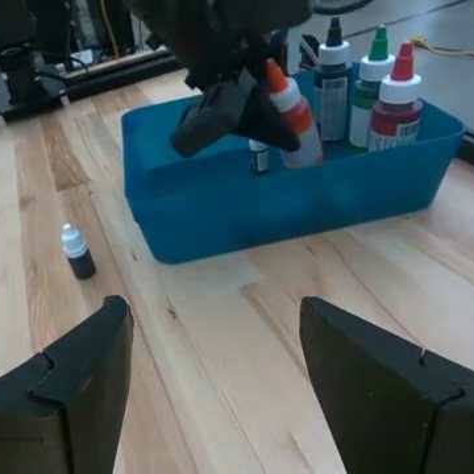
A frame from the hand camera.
1. how to center the jaws on the bottle at pixel (x=289, y=119)? left or right, up or down, how much
Give it in cm.
right: 7.9 cm / up: 2.6 cm
2. How far off is the bottle at pixel (x=289, y=119) from whoever took this picture? Give it in cm.
34.2 cm
